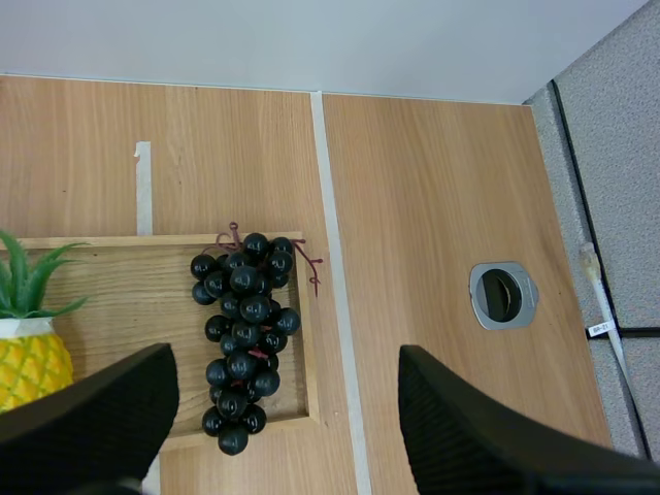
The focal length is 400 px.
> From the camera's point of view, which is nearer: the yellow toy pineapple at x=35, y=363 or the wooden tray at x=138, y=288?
The yellow toy pineapple.
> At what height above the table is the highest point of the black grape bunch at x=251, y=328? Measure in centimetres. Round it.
7 cm.
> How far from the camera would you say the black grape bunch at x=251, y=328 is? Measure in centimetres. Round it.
28 cm.
